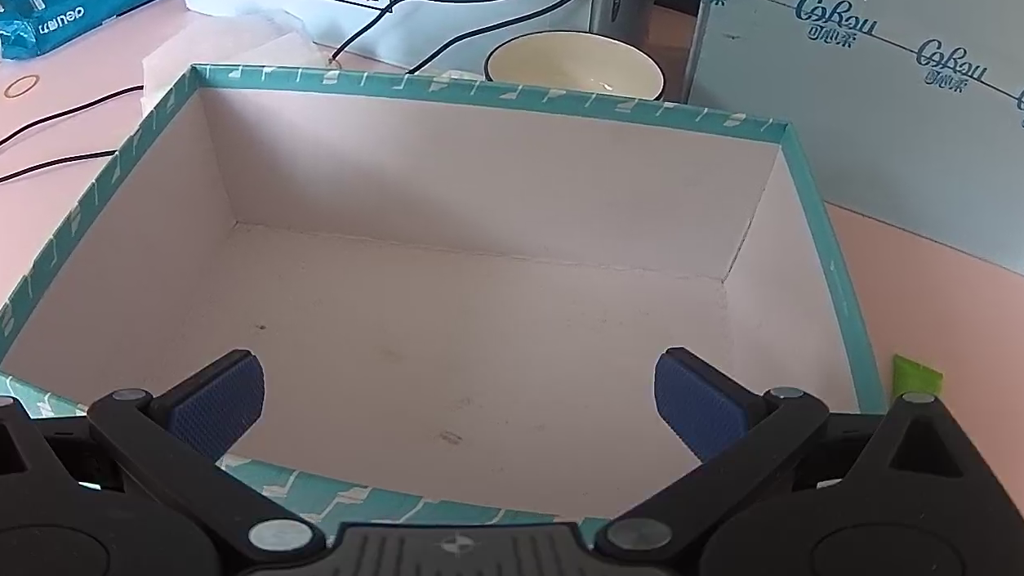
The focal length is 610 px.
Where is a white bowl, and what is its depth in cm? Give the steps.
Pixel: (589, 62)
Endpoints: (492, 51), (661, 71)
Size in the image = √((661 - 492)² + (71 - 51)²) = 170 px
Actual size ≈ 10.4 cm
Depth = focal length × actual size / size in the image = 610 × 10.4 / 170 = 37.3 cm
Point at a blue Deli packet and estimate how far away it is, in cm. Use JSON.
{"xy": [36, 6], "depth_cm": 53.9}
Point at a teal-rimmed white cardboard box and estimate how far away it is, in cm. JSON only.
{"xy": [458, 276], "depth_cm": 33.0}
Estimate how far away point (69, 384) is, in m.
0.21
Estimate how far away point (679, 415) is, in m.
0.12
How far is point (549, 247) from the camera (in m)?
0.33
